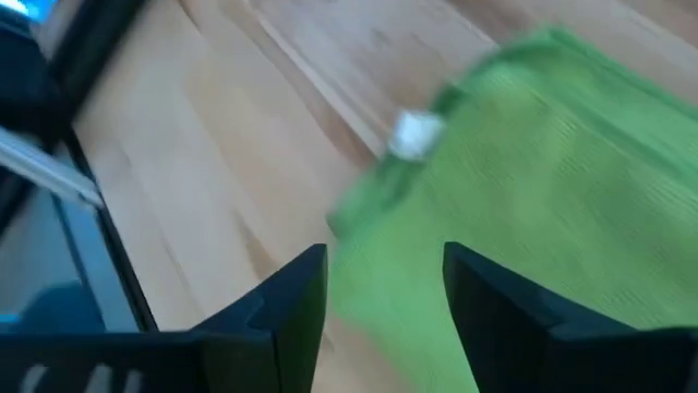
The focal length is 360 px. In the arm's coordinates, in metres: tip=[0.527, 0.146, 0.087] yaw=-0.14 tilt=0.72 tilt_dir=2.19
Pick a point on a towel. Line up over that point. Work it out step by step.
Towel: at (522, 207)
Where the gripper would land: (460, 253)
Gap right in the picture ~ 0.031 m
Gap up in the picture ~ 0.023 m
Picture right, in the arm's axes = (cos(yaw), sin(yaw)) = (cos(-0.14), sin(-0.14)) = (0.990, -0.140)
Picture up, in the arm's axes = (-sin(yaw), cos(yaw)) = (0.140, 0.990)
Move = gap right * picture right + gap up * picture up = 0.031 * (0.990, -0.140) + 0.023 * (0.140, 0.990) = (0.034, 0.018) m
Goal = tip + move = (0.527, 0.146) + (0.034, 0.018) = (0.561, 0.164) m
Distance to move = sqrt(0.034**2 + 0.018**2) = 0.038 m
Lined up before the move (within 0.02 m)? 0.038 >= 0.02, so no
